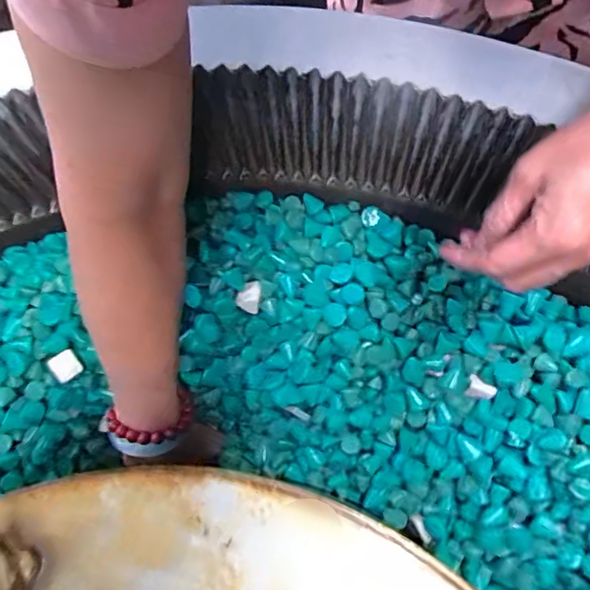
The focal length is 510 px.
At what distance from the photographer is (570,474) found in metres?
0.39

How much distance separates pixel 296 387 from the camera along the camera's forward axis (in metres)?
0.43

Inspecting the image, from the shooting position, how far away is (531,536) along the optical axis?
1.311 ft

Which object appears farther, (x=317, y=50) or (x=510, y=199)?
(x=317, y=50)

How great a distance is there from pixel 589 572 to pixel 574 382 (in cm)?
13.9

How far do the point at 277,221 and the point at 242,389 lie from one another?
0.496 ft

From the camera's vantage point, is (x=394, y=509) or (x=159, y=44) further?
(x=394, y=509)

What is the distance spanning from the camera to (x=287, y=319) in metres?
0.44

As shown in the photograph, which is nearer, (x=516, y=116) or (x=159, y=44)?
(x=159, y=44)

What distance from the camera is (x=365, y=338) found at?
429mm

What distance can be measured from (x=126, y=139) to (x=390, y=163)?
0.809ft

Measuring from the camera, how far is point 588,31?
429 millimetres

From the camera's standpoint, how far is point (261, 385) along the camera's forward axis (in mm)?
436

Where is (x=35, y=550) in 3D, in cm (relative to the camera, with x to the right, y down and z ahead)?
(-12.1, 11.9, 23.9)

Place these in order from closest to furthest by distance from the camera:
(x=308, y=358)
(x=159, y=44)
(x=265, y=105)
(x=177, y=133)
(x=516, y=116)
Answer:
(x=159, y=44)
(x=177, y=133)
(x=516, y=116)
(x=265, y=105)
(x=308, y=358)

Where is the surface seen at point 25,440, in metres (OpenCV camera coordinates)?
(-0.228, 0.123, 0.433)

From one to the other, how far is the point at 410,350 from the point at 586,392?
0.14 metres

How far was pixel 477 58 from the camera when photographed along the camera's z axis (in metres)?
0.34

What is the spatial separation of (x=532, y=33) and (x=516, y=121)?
0.16 meters

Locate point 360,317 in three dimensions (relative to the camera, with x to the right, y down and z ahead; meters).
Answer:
(0.054, 0.019, 0.427)

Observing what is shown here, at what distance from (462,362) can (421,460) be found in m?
0.09

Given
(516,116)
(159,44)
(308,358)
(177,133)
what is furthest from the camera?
(308,358)

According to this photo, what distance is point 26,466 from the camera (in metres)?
0.43
